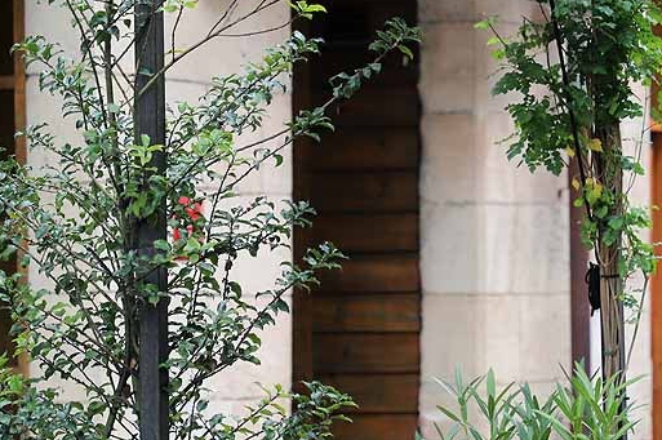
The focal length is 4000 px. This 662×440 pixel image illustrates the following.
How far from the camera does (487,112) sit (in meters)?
20.3

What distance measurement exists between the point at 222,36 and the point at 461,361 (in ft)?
10.8

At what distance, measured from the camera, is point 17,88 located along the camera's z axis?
667 inches

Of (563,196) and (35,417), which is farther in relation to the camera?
(563,196)

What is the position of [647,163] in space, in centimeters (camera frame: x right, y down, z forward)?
(184, -33, 2316)

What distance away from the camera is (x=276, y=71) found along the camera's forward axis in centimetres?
957

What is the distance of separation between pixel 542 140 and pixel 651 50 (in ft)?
1.40

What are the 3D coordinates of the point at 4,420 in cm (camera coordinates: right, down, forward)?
(-75, 46, 918)

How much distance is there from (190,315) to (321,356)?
38.4ft

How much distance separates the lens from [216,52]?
17367 mm

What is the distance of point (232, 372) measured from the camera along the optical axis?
57.5 ft

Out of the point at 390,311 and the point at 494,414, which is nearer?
the point at 494,414

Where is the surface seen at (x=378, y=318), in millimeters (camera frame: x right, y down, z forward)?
(248, 509, 20744)

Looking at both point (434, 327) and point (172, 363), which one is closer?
point (172, 363)

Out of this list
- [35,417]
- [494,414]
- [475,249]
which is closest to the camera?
[35,417]

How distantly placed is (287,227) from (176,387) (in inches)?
18.4

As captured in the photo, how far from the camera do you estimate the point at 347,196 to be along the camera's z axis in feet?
68.6

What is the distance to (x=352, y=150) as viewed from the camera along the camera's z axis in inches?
825

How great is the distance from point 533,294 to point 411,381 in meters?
0.78

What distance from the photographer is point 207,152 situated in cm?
929

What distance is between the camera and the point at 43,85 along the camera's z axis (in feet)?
31.5

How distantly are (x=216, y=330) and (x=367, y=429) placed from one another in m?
11.5

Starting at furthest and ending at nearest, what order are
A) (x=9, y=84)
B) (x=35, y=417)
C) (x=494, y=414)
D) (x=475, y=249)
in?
(x=475, y=249)
(x=9, y=84)
(x=494, y=414)
(x=35, y=417)
